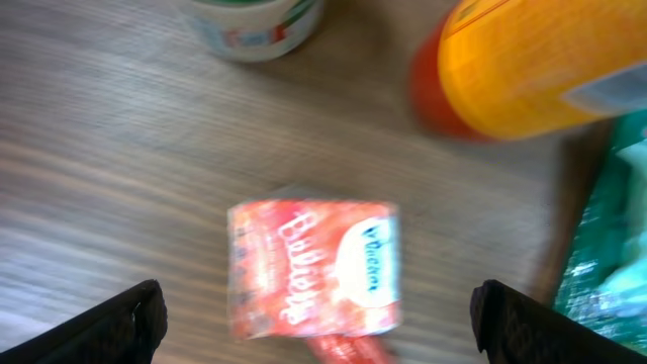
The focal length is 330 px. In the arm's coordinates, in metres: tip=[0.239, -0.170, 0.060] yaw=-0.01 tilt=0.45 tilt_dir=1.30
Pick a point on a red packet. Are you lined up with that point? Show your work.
Red packet: pixel (315, 246)
Where the gripper would land: (310, 262)
Gap right in the image ≈ 0.002 m
Gap up in the image ≈ 0.006 m
Image right, in the arm's axes = (cos(yaw), sin(yaw)) = (cos(-0.01), sin(-0.01)) = (1.000, -0.010)
Image up, in the arm's axes = (-sin(yaw), cos(yaw)) = (0.010, 1.000)
Move = gap right × image right + gap up × image up = 0.002 × (1.000, -0.010) + 0.006 × (0.010, 1.000) = (0.002, 0.006) m
Target = tip + move = (0.239, -0.170) + (0.002, 0.006) = (0.241, -0.164) m
Distance to move = √(0.002² + 0.006²) = 0.006 m
Lined up (within 0.02 m)? 0.006 < 0.02, so yes
